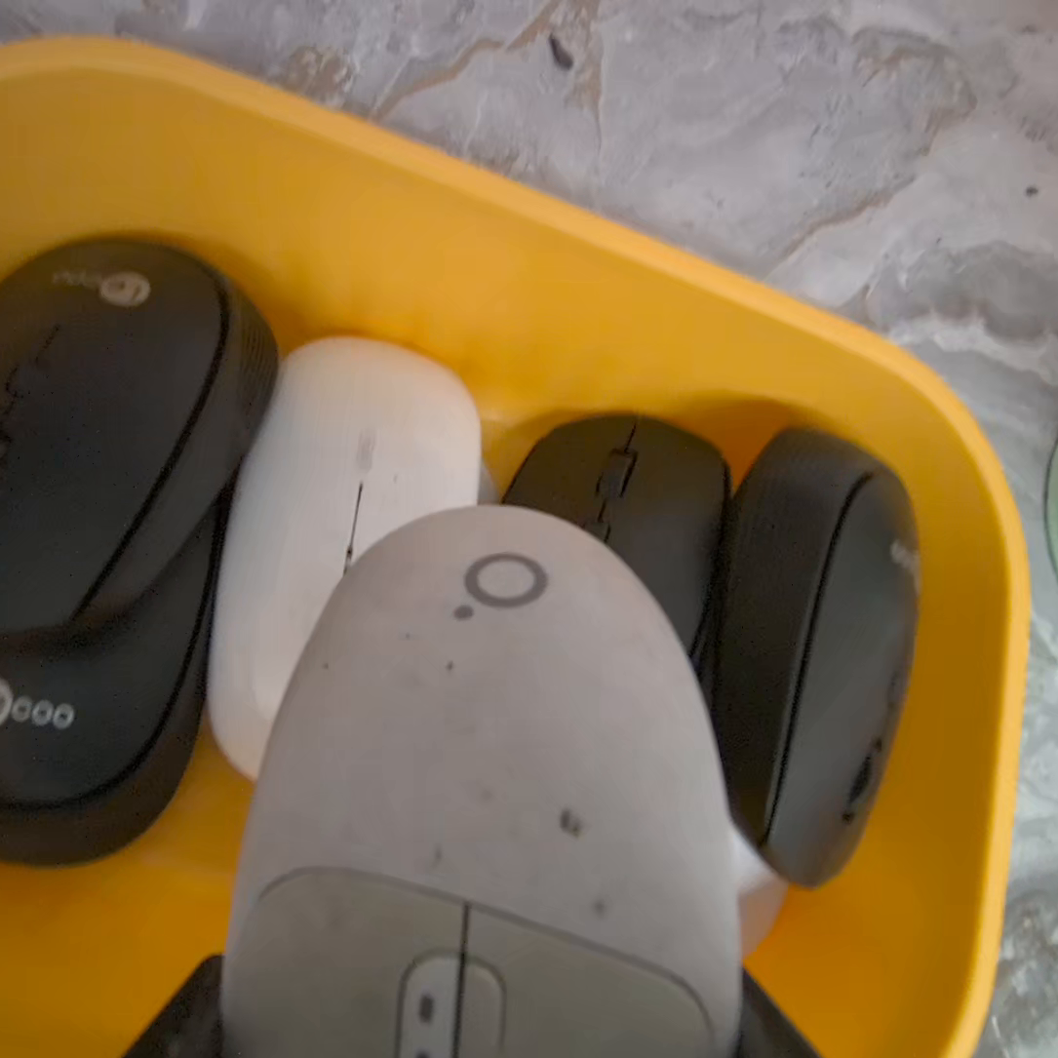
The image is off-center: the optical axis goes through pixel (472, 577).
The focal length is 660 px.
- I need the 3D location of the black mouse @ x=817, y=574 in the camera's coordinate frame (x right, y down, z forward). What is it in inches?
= (3.0, -0.2, 5.5)
